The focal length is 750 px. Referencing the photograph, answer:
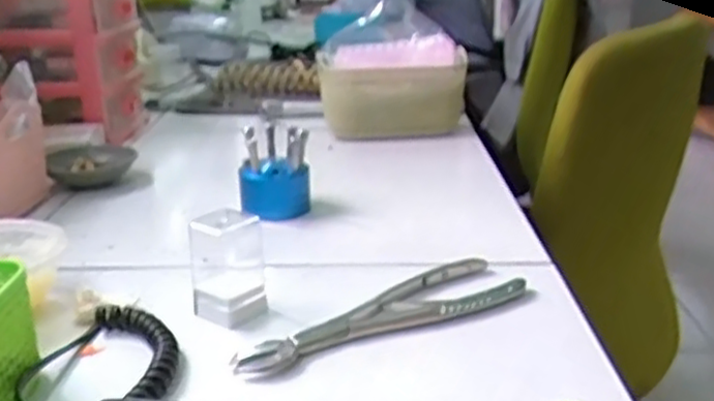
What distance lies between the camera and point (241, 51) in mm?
1472

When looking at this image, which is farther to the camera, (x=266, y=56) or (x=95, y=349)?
(x=266, y=56)

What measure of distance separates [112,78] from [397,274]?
0.476 m

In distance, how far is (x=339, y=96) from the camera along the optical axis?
85.7cm

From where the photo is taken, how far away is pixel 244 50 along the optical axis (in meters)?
1.472

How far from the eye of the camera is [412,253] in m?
0.807

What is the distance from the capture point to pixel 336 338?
0.433 metres

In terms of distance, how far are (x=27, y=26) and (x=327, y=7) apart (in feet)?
4.981

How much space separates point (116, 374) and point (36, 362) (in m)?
0.041

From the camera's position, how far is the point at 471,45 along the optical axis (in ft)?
8.297

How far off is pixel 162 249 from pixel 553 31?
1.296 metres

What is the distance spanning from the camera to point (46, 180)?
678mm

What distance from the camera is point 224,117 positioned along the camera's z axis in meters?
1.010

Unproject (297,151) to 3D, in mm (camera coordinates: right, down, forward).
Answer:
(-50, -41, 626)

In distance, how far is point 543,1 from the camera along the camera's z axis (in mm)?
1748

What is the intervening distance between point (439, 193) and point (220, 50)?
0.768 m

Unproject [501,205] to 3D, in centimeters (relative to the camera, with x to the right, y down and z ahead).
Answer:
(13.4, 0.4, 69.5)

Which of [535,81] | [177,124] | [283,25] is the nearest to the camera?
[177,124]

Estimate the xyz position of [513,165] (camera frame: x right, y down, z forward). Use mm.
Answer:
(394, -87, 1889)

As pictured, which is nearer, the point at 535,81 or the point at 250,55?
the point at 250,55

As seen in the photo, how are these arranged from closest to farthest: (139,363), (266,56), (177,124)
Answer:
(139,363), (177,124), (266,56)

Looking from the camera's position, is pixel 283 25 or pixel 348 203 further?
pixel 283 25
